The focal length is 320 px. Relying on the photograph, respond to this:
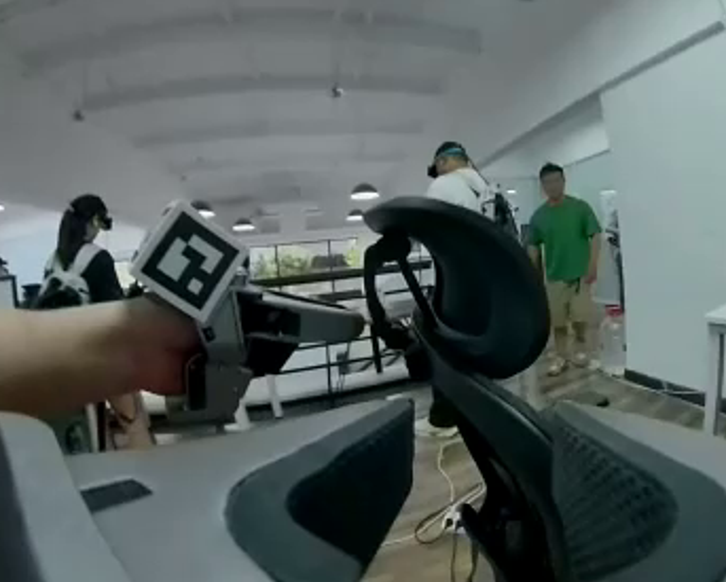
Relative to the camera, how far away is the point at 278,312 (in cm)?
28.8

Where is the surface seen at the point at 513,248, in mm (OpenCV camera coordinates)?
(115, -32, 227)

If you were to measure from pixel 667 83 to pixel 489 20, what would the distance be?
2.444 m

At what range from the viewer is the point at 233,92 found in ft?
13.574

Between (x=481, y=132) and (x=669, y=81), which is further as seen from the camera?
(x=481, y=132)

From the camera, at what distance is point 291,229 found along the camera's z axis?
6271 mm

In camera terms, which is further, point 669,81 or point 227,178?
point 227,178

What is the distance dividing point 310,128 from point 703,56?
17.931 feet

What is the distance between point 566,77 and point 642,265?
163.3 centimetres

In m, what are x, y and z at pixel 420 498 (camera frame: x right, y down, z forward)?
(0.215, 1.028, 1.471)

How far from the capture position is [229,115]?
484.7 centimetres

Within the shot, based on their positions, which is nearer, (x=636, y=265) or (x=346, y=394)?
(x=636, y=265)

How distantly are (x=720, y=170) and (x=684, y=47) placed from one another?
0.766m

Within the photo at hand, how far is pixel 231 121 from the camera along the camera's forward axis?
5.065 meters

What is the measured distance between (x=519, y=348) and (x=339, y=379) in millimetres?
3017

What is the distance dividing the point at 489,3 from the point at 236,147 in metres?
4.874

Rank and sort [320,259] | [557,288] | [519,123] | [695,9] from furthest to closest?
[320,259] → [519,123] → [557,288] → [695,9]

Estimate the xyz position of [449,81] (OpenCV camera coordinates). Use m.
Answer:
(1.115, -3.144, 4.063)

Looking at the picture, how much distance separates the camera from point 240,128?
203.29 inches

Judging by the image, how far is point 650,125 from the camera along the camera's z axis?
1.207 metres

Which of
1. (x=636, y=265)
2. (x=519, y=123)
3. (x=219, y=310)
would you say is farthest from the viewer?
(x=519, y=123)

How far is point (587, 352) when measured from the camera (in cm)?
222.2

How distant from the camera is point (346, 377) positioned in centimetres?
315.7
